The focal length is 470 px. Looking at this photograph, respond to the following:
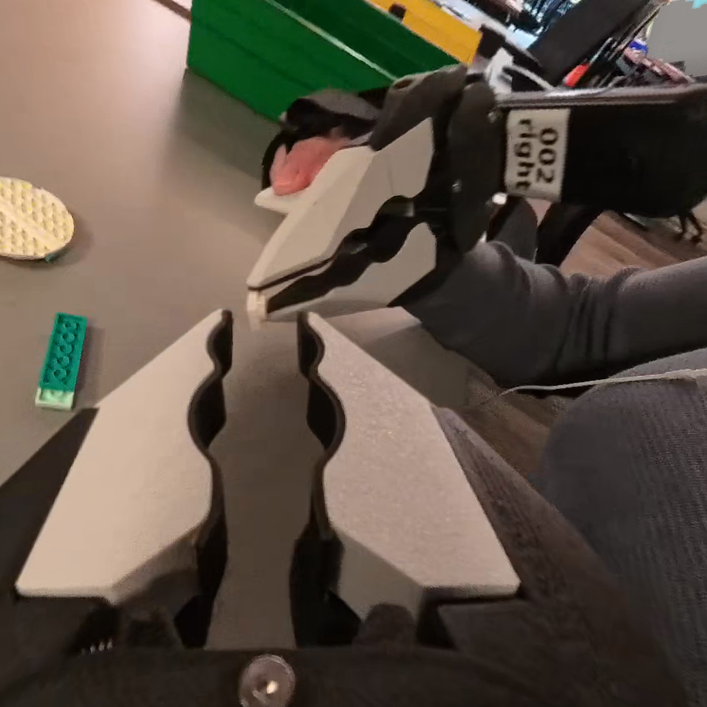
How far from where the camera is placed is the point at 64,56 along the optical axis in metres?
0.407

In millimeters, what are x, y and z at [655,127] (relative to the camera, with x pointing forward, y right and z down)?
(197, 105, -81)

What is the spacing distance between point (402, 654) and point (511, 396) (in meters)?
0.390

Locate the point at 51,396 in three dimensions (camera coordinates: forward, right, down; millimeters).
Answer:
(204, -146, 21)

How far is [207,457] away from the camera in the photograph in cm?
8.0

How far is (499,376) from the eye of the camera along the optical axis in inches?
16.88

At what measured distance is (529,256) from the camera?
114.2cm

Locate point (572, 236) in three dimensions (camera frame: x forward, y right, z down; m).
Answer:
(1.088, 0.434, -0.239)

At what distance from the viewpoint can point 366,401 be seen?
9.9cm

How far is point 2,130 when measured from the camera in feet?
1.002

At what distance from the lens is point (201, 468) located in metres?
0.077

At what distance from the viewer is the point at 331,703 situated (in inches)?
1.90

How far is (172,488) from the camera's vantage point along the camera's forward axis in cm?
7.3

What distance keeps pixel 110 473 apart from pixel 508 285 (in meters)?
0.371

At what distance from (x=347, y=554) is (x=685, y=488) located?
23.8cm
